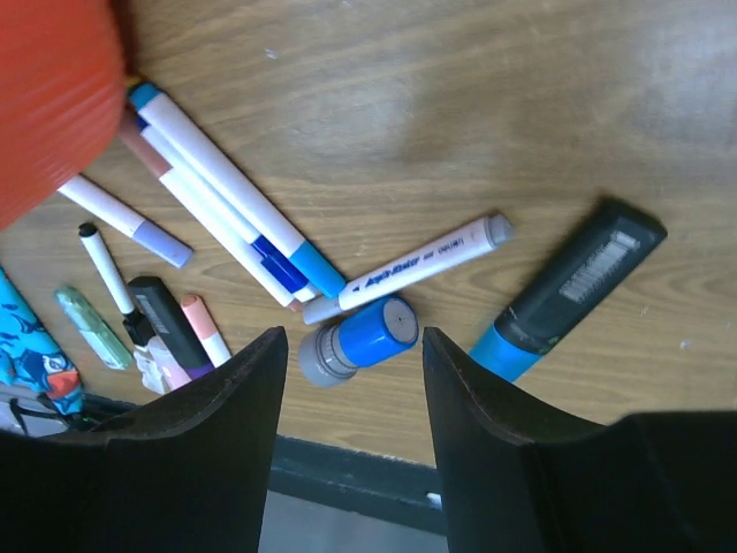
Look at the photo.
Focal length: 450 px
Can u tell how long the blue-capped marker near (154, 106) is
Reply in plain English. It comes to about 4.8 in.
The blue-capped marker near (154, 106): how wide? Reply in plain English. It's about 0.5 in across.
